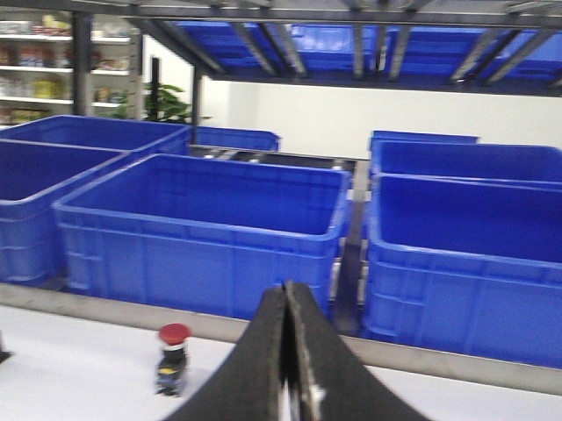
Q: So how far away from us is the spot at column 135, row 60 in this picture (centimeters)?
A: 176.9 cm.
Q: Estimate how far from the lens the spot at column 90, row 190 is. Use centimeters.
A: 72.4 cm.
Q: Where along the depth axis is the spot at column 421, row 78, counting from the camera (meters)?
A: 2.259 m.
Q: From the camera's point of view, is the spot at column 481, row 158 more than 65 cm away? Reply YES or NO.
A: YES.
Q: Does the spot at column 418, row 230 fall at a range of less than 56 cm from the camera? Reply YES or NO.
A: NO.
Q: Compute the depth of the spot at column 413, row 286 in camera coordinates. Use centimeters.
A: 56.2 cm.
